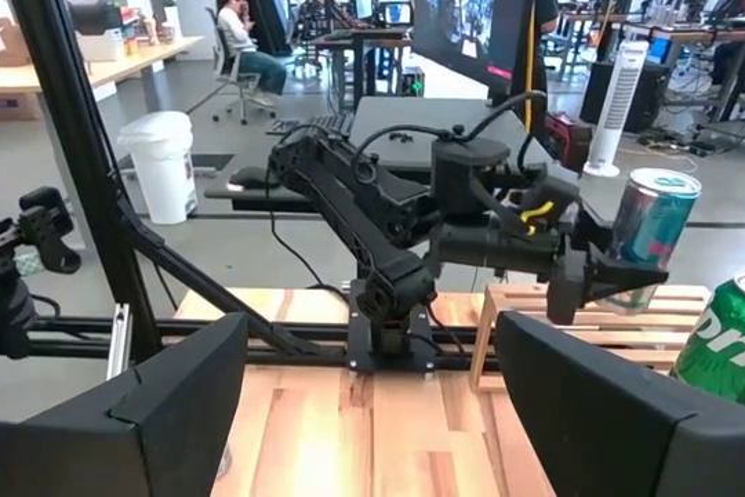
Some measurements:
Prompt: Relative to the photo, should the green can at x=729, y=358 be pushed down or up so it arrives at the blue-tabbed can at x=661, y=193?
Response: up

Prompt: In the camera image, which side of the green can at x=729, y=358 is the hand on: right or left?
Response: left

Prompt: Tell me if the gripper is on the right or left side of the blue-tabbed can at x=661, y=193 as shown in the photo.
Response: left

